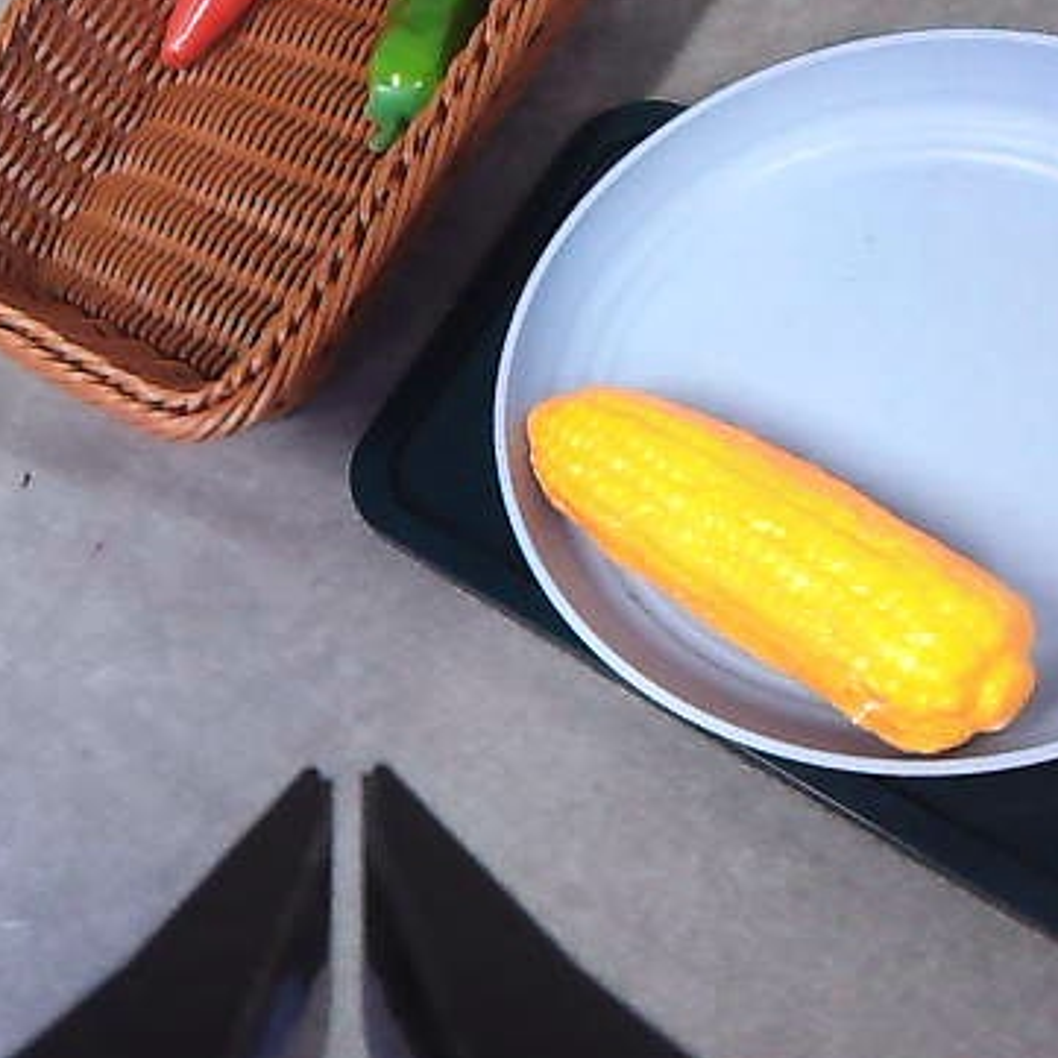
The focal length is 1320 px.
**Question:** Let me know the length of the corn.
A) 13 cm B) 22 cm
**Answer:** A

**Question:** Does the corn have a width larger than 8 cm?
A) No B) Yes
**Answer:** A

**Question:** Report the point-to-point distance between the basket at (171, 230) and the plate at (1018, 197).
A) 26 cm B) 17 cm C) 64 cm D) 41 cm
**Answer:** A

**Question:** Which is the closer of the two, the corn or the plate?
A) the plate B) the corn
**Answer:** B

